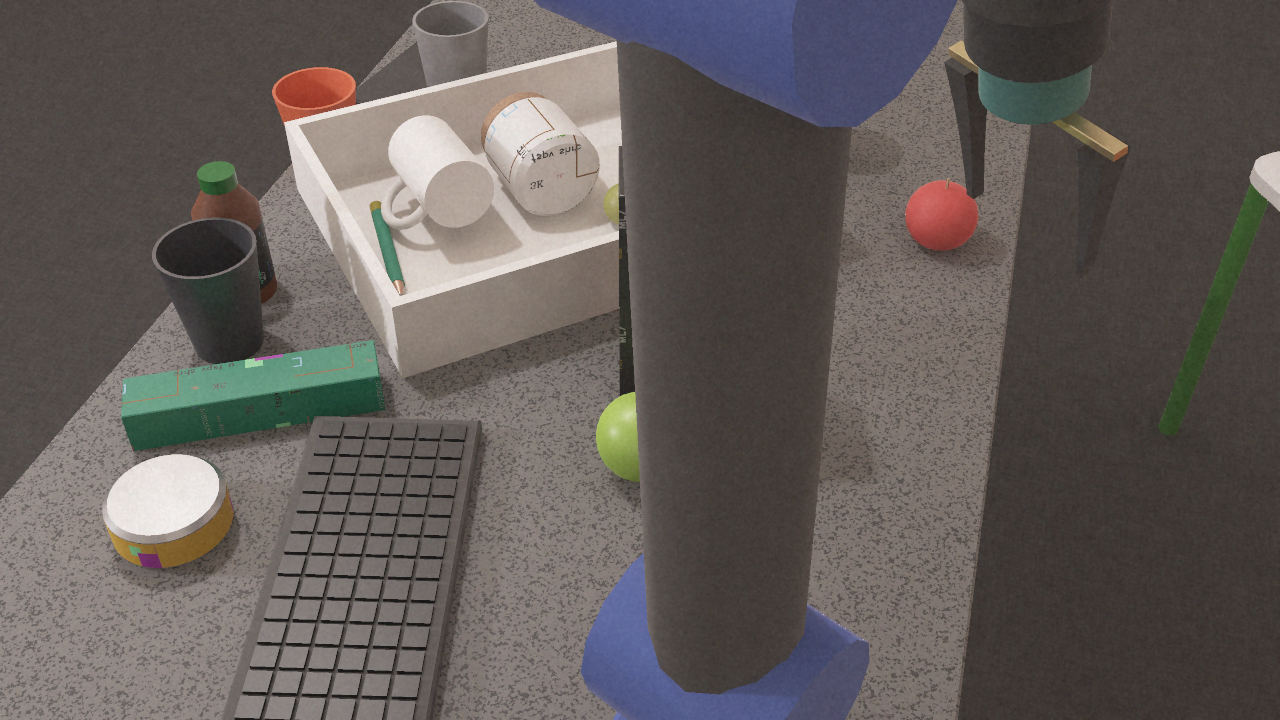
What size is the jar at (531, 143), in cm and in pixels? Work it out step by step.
Actual size ≈ 12.2 cm
Endpoints: (498, 102), (579, 203)
Apparent size = √((579 − 498)² + (203 − 102)²) = 129 px
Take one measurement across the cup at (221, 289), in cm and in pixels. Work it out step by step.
Actual size ≈ 6.8 cm
Endpoints: (169, 294), (259, 287)
Apparent size = √((259 − 169)² + (294 − 287)²) = 90 px
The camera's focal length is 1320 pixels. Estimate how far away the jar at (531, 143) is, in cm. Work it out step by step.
Depth = focal length × actual size ÷ apparent size = 1320 × 12.2 ÷ 129 = 124.8 cm
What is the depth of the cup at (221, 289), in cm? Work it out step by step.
Depth = focal length × actual size ÷ apparent size = 1320 × 6.8 ÷ 90 = 99.7 cm
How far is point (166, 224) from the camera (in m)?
2.302
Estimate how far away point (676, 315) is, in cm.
48.9
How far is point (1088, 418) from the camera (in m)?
1.960
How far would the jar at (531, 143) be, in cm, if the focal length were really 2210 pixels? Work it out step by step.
Depth = focal length × actual size ÷ apparent size = 2210 × 12.2 ÷ 129 = 209.0 cm
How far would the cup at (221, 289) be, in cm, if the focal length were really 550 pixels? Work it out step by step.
Depth = focal length × actual size ÷ apparent size = 550 × 6.8 ÷ 90 = 41.6 cm
